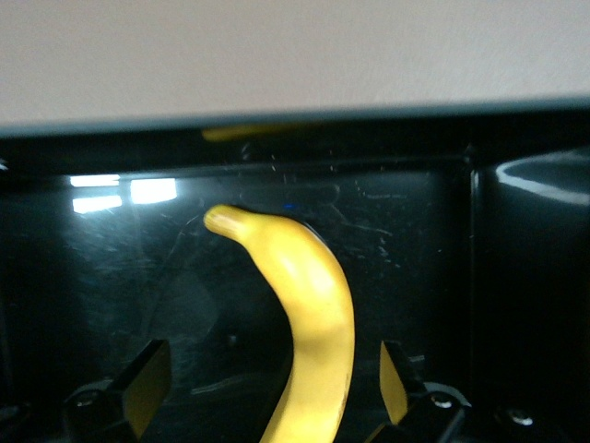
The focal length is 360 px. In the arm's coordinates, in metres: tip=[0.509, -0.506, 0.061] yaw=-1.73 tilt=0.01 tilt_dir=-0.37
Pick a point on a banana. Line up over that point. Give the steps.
Banana: pixel (301, 269)
Spot straight below the gripper: (281, 316)
Offset right in the picture ≈ 0.013 m
Offset up in the picture ≈ 0.038 m
Picture right, in the arm's axes = (cos(yaw), sin(yaw)) = (cos(-1.73), sin(-1.73)) = (-0.159, -0.987)
Picture up, in the arm's axes = (-sin(yaw), cos(yaw)) = (0.987, -0.159)
Move = offset right × picture right + offset up × picture up = 0.013 × (-0.159, -0.987) + 0.038 × (0.987, -0.159) = (0.035, -0.019) m
New position = tip + move = (0.509, -0.506) + (0.035, -0.019) = (0.544, -0.525) m
Length of the move = √(0.035² + (-0.019)²) = 0.040 m
Already lined up (within 0.02 m)? 0.040 ≥ 0.02, so no
